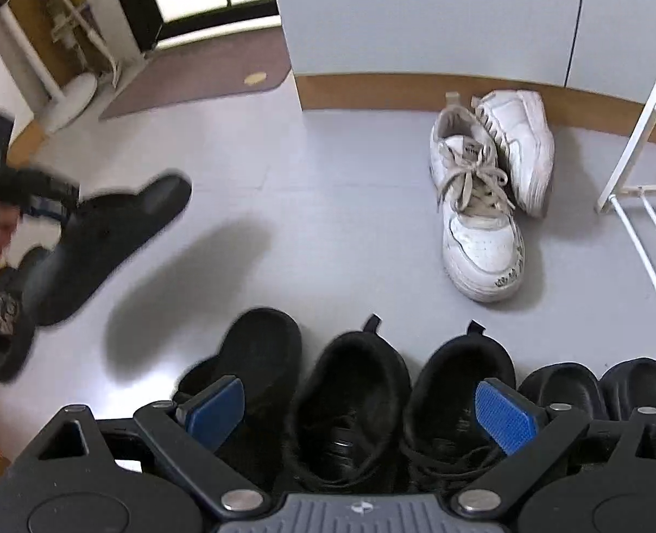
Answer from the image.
I'd like to know the distance between the surface at (103, 51) and the surface at (112, 43).
about 11.6 cm

What's the distance to the surface at (157, 128) from the camera position?
about 85.9 cm

Distance, the surface at (252, 62) to the surface at (650, 295)?
about 100.7 cm

distance camera the surface at (252, 62)
about 95.4 cm

Distance between the surface at (157, 128) and the surface at (112, 326) please
about 51.4 cm

The surface at (112, 43) is how far from the camera?
about 113.3 cm

Which one's nearer, the surface at (112, 326) or the surface at (103, 51)?
the surface at (112, 326)

